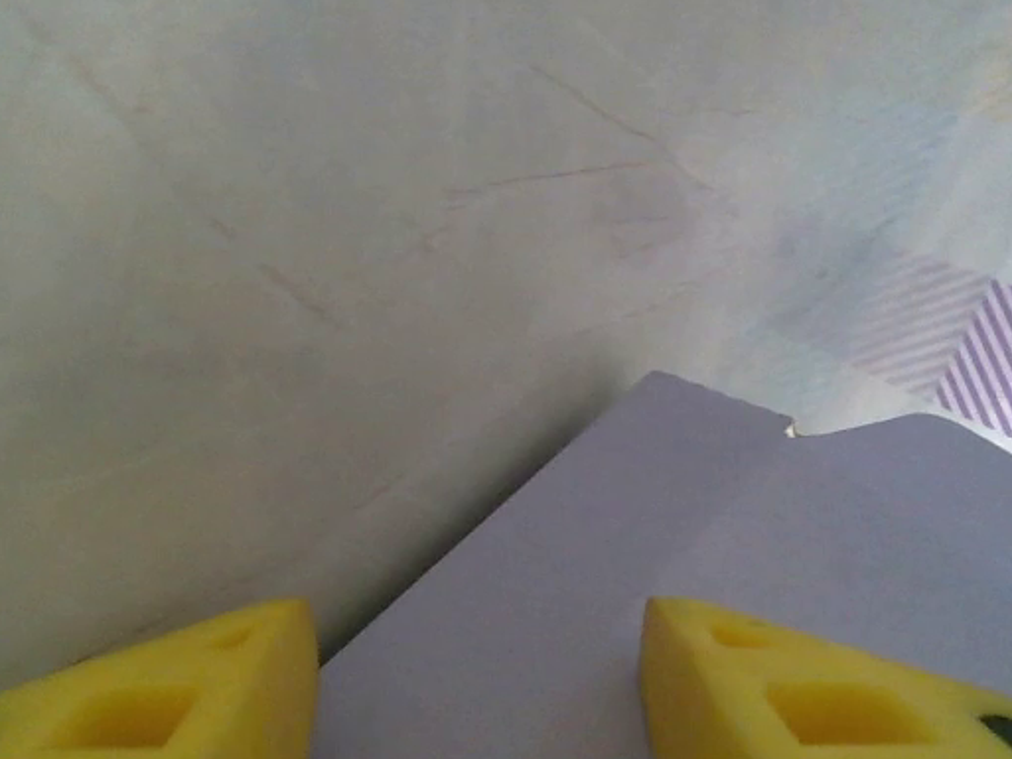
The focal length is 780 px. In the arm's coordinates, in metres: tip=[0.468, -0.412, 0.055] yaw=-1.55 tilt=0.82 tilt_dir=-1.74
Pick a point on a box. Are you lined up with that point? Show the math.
Box: pixel (740, 541)
Going straight down, the gripper lands at: (344, 530)
Error right in the image ≈ 0.040 m
Error up in the image ≈ -0.005 m
Image right, in the arm's axes = (cos(yaw), sin(yaw)) = (cos(-1.55), sin(-1.55)) = (0.021, -1.000)
Image up, in the arm's axes = (-sin(yaw), cos(yaw)) = (1.000, 0.021)
Move = error right × image right + error up × image up = 0.040 × (0.021, -1.000) + (-0.005) × (1.000, 0.021) = (-0.004, -0.040) m
New position = tip + move = (0.468, -0.412) + (-0.004, -0.040) = (0.464, -0.452) m
Length of the move = √((-0.004)² + (-0.040)²) = 0.040 m
Lined up (within 0.02 m)? 0.040 ≥ 0.02, so no
